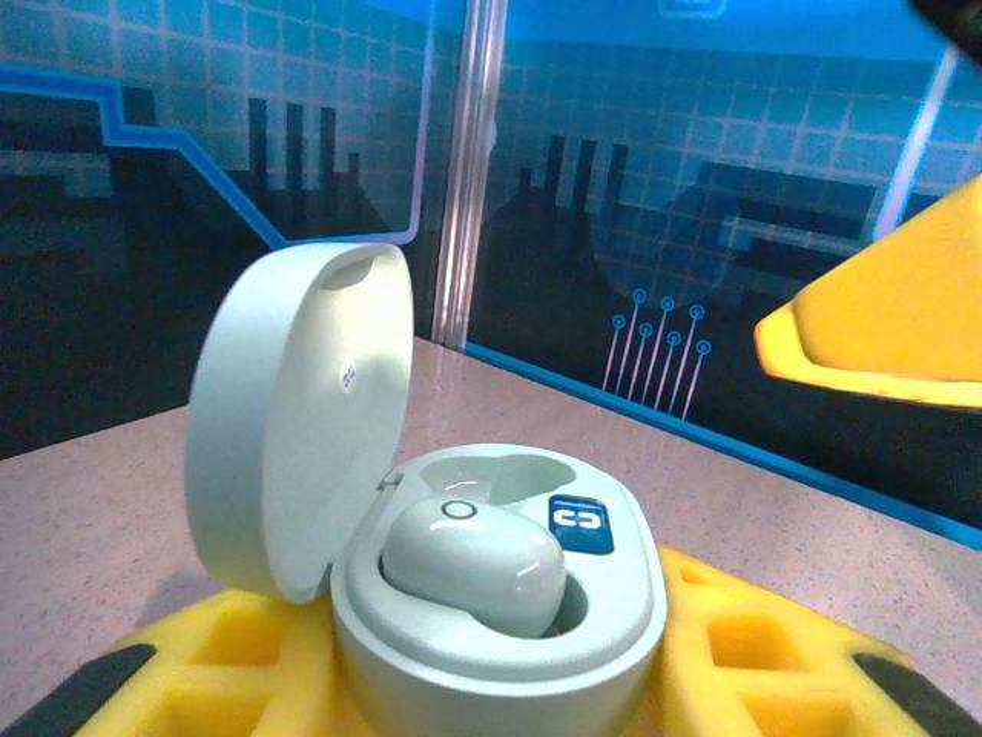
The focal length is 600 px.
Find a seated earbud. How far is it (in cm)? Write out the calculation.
Location: (479, 559)
Edges: (393, 525), (562, 594)
Span in pixels = sqrt((562 - 393)^2 + (594 - 525)^2) = 183 px
Physical span: about 2.0 cm
Distance = focal length * physical span / span in pixels = 600 * 2.0 / 183 = 6.6 cm
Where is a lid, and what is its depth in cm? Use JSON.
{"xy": [301, 376], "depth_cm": 7.2}
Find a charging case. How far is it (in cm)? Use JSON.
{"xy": [295, 492], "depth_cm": 6.7}
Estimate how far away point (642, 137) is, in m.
0.694
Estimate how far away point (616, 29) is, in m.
0.681
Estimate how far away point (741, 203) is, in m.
0.648
